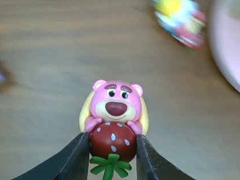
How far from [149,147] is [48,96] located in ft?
0.594

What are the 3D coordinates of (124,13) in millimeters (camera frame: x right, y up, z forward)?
(6, 92, 271)

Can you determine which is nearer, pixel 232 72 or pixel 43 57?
pixel 232 72

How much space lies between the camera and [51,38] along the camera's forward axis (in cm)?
26.7

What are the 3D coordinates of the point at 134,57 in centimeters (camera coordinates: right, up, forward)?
(1.8, 3.8, 26.8)

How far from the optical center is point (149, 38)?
0.885ft

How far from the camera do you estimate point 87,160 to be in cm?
13.3

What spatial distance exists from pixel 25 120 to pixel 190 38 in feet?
0.689

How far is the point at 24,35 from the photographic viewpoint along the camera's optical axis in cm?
26.6

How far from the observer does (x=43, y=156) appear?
0.843ft

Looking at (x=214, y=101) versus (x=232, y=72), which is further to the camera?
(x=214, y=101)

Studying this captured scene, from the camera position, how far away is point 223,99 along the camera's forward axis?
0.267 meters

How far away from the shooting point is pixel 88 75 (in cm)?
26.5

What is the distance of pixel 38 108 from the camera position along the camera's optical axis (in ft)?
0.855

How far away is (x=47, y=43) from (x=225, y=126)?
235mm

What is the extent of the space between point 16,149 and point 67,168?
0.200 meters

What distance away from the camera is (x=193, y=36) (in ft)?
0.818

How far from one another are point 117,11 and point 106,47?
4.5 cm

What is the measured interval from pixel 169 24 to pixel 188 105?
0.096m

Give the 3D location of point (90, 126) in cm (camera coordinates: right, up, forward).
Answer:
(-1.9, -2.3, 14.2)

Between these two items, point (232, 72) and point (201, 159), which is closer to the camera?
point (232, 72)
